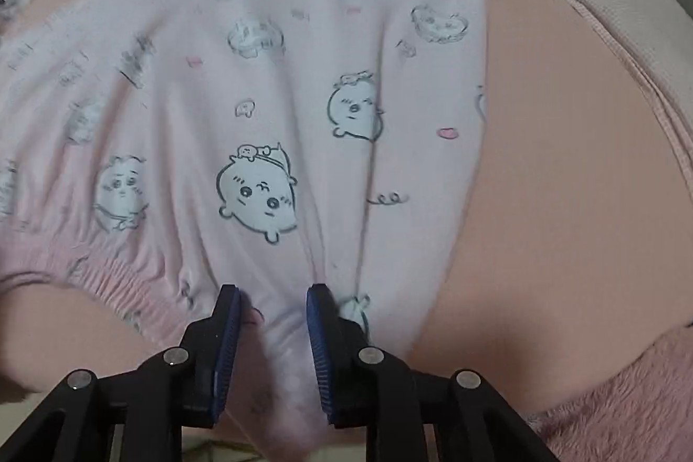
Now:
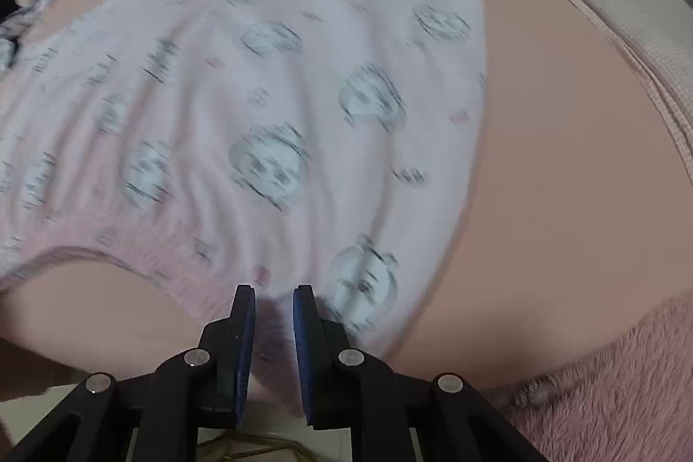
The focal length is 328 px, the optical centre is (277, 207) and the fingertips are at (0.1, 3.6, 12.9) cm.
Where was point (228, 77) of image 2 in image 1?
[207, 80]
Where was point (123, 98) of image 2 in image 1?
[95, 103]
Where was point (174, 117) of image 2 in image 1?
[149, 126]
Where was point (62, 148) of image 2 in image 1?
[30, 156]
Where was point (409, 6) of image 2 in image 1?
[406, 7]
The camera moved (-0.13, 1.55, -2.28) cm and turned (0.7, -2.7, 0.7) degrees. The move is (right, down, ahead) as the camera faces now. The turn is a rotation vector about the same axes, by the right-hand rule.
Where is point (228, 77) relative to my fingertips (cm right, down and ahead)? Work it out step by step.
In image 1: (207, 80)
Lens distortion: too large to triangulate
Estimated depth ~ 19.9 cm
Right of the camera ~ -3.2 cm
Down from the camera ~ -8.4 cm
Offset = (right, down, depth) - fingertips = (-3.2, -8.4, 19.9) - (0.1, 3.6, 12.9) = (-3.3, -12.0, 7.0) cm
Is that point where the fingertips would close? no
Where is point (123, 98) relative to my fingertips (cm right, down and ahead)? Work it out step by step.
In image 1: (95, 103)
Lens distortion: significant, but it mostly cancels in the depth
With the camera's turn undone = (95, 103) rotated by (-0.7, 2.7, -0.7) degrees = (114, 112)
Shift in y = 112 - 98 = 14 px
Pixels from centre = 112 - 207 = -95 px
Depth = (focal length * move down - pixels from centre * move ahead) / shift = (328 * 1.55 - (-95) * (-2.28)) / 14 = (508.4 - 216.6) / 14 = 291.8 / 14 = 20.8 cm
Right of the camera ~ -11.1 cm
Down from the camera ~ -7.8 cm
Offset = (right, down, depth) - fingertips = (-11.1, -7.8, 20.8) - (0.1, 3.6, 12.9) = (-11.2, -11.4, 7.9) cm
Is that point where the fingertips would close? no
